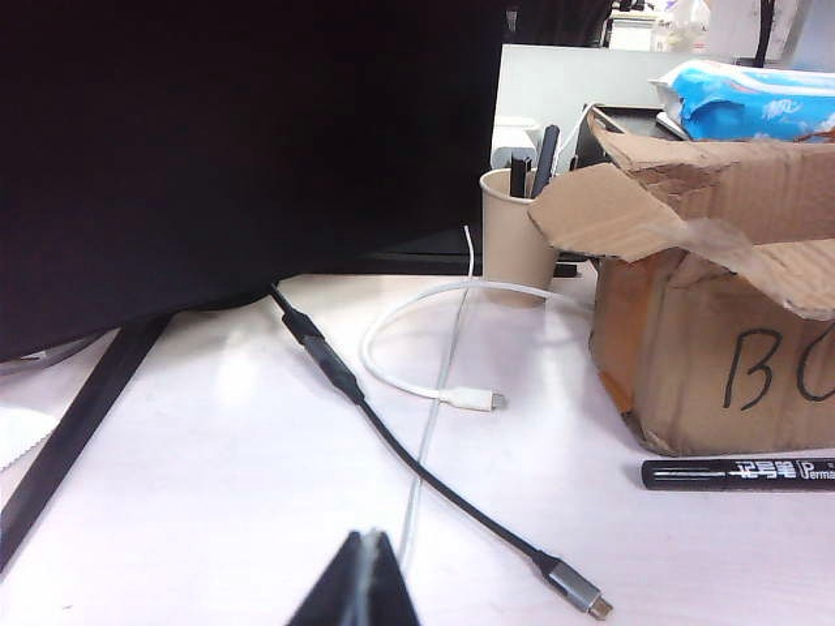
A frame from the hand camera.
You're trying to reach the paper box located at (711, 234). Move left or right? Right
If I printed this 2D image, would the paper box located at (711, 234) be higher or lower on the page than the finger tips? Higher
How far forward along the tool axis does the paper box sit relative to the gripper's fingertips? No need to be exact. About 178 mm
